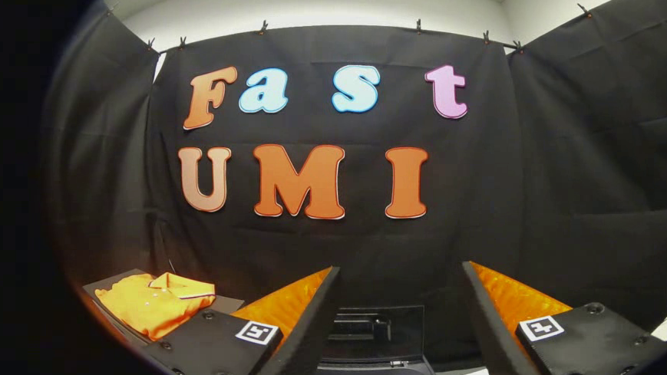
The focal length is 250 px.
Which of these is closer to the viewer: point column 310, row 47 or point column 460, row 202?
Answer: Point column 460, row 202
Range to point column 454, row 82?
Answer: 95 cm
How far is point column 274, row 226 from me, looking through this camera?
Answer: 104 cm
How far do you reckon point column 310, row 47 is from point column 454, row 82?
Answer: 74 cm
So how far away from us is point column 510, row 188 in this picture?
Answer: 88 cm
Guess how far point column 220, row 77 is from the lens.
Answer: 114 cm
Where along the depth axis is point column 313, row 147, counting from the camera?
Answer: 101 cm
